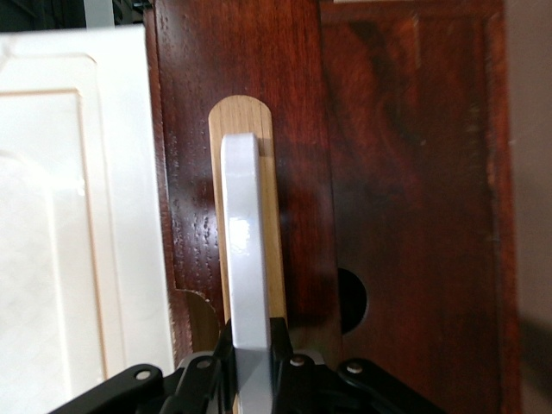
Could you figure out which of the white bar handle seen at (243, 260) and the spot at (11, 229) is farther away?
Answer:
The spot at (11, 229)
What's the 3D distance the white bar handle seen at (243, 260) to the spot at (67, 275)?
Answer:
132 mm
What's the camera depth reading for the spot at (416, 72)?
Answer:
183 mm
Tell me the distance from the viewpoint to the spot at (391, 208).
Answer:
189 mm
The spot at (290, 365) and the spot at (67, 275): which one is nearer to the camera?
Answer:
The spot at (290, 365)
